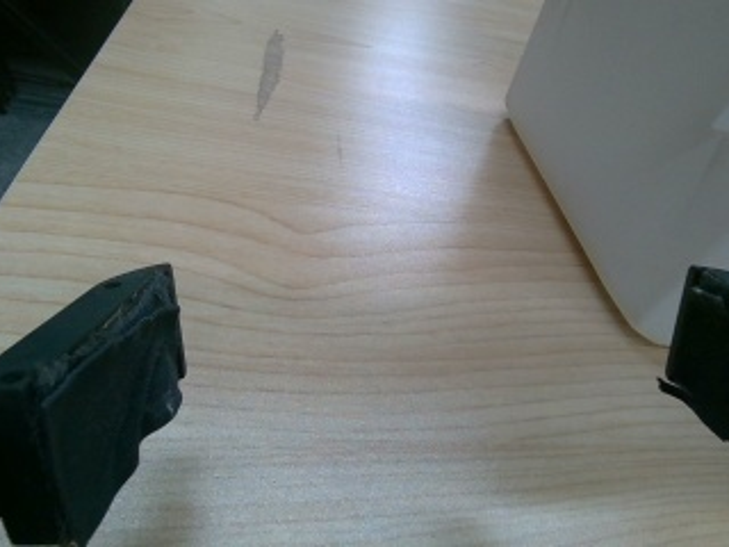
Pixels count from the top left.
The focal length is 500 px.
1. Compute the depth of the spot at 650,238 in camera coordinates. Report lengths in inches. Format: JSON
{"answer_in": 6.1}
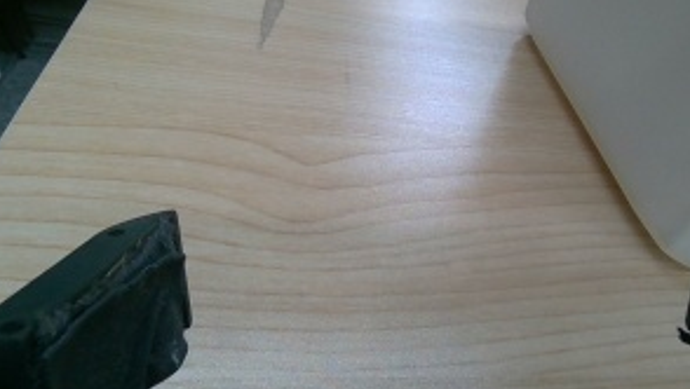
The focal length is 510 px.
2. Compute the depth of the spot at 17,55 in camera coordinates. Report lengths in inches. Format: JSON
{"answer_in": 46.8}
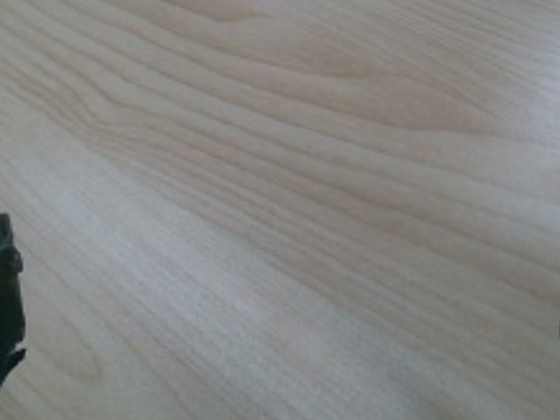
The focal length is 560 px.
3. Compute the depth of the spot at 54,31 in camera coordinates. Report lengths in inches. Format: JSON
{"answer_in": 7.6}
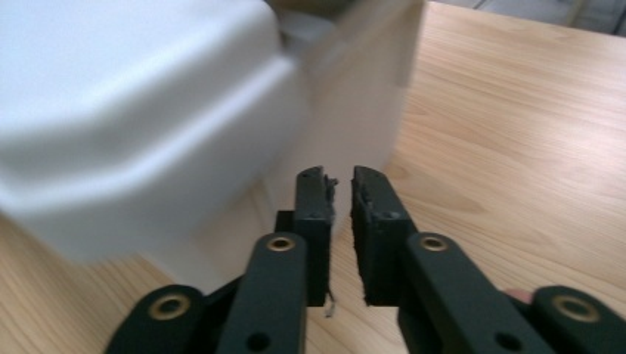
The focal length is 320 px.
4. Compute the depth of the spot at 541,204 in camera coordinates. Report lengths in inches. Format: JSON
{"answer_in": 7.4}
